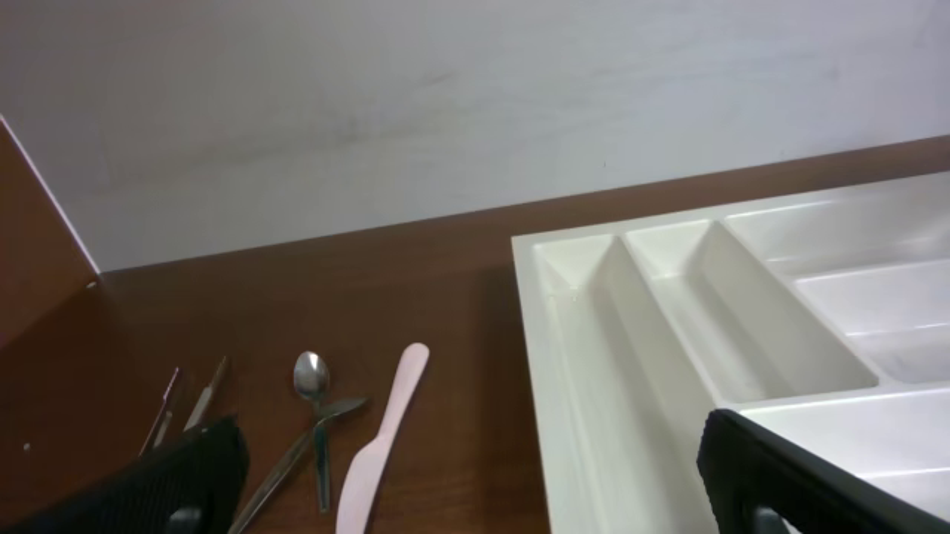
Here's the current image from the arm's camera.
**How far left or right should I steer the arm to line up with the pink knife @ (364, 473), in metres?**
Left: 0.070 metres.

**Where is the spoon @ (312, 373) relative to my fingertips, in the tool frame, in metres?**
Left: 0.126 metres, down: 0.162 metres and forward: 0.225 metres.

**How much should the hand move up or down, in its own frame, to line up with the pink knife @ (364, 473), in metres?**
Down: 0.176 metres.

